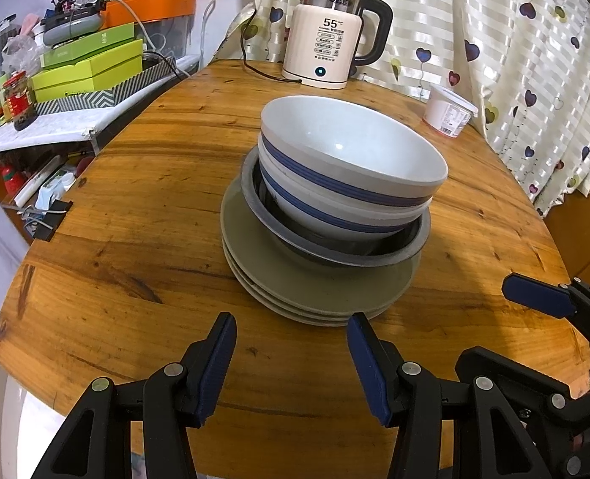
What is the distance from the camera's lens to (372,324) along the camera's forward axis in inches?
6.79

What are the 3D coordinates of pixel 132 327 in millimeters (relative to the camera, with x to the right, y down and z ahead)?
(-108, 57, 141)

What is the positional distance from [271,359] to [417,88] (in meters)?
0.80

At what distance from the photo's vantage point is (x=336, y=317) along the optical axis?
0.478 feet

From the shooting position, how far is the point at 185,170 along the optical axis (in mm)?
241

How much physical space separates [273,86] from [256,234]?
0.39 meters

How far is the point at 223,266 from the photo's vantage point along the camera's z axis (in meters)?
0.18

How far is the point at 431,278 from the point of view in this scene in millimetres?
208

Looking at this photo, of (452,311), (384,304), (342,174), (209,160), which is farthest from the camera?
(209,160)

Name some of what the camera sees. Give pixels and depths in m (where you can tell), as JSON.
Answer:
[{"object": "wooden table", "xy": [130, 240], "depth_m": 0.181}, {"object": "wide dark grey bowl", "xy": [333, 250]}]

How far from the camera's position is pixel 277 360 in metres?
0.15

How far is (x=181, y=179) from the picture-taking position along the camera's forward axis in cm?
23.2

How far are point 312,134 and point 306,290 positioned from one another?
102 mm

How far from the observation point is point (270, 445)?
114 mm

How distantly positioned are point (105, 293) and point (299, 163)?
16.3 centimetres

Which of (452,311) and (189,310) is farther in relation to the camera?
(452,311)

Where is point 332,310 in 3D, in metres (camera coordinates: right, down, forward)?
(0.021, 0.040, 0.141)
